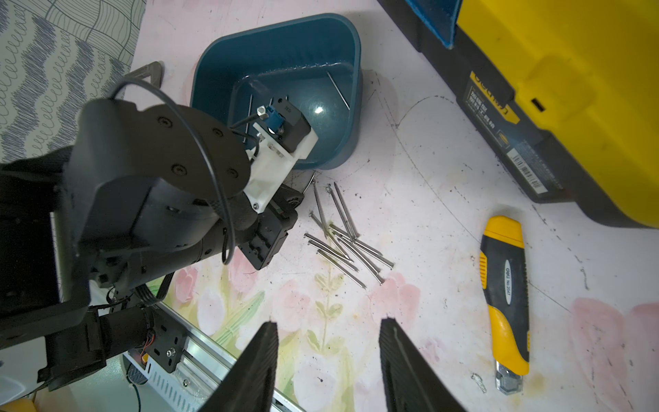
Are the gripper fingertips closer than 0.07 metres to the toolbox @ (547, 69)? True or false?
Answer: False
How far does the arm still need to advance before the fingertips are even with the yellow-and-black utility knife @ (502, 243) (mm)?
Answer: Approximately 116 millimetres
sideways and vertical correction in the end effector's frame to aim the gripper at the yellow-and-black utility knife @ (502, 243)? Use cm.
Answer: Right 16.4 centimetres, down 4.2 centimetres
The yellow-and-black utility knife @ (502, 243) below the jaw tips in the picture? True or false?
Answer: False
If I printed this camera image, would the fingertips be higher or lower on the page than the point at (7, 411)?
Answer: Higher
